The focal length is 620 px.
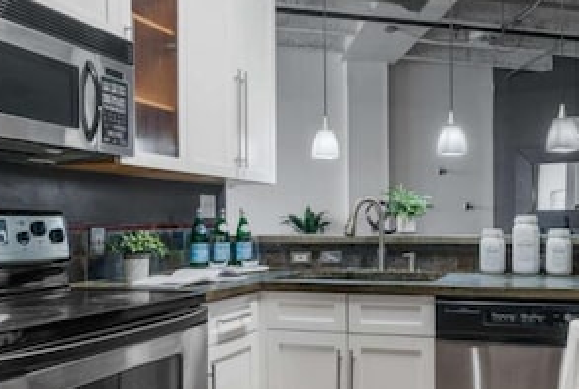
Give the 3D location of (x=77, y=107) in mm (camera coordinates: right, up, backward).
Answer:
(-603, 251, -2016)

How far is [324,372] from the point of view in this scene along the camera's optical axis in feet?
8.03

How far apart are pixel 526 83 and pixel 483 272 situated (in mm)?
4386

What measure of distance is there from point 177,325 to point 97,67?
83cm

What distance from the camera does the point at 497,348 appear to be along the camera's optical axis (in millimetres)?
2123

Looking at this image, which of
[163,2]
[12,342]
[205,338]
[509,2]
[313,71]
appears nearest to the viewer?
[12,342]

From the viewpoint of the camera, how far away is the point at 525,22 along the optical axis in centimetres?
522

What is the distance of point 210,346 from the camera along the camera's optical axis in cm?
225

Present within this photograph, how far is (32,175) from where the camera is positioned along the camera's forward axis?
92.6 inches

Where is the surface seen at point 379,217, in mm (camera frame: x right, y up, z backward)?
(455, -112, -3024)

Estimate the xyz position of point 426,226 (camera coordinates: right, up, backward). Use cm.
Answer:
(147, -34, -642)

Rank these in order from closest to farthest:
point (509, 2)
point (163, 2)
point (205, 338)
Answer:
point (205, 338), point (163, 2), point (509, 2)

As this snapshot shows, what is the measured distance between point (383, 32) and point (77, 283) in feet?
11.6

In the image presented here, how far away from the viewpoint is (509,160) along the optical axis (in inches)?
250

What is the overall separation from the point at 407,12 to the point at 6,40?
346 centimetres

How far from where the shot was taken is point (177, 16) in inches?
103

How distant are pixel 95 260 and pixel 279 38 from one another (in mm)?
3714

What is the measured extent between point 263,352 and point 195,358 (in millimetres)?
542

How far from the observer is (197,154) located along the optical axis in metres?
2.69

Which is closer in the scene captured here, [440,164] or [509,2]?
[509,2]

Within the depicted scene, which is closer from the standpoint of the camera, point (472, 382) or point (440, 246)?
point (472, 382)

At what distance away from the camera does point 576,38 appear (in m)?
4.99

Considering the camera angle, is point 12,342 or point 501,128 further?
point 501,128
